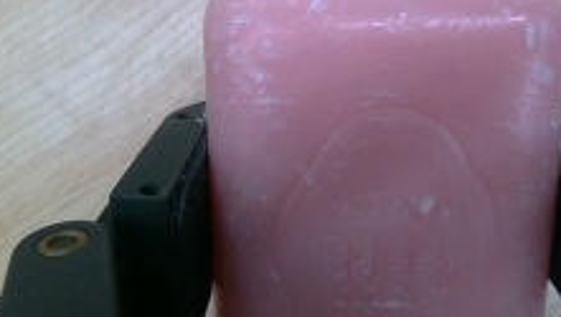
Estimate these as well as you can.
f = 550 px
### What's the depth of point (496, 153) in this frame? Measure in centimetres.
Approx. 7.8 centimeters.

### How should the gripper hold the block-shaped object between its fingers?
Firmly but gently, by its sides

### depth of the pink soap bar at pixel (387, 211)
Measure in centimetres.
Approx. 8.1 centimeters.

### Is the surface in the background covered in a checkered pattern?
No, the background surface is pale with a wood-like grain.

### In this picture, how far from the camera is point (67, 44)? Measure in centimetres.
Approx. 13.2 centimeters.

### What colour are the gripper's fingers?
Black or very dark

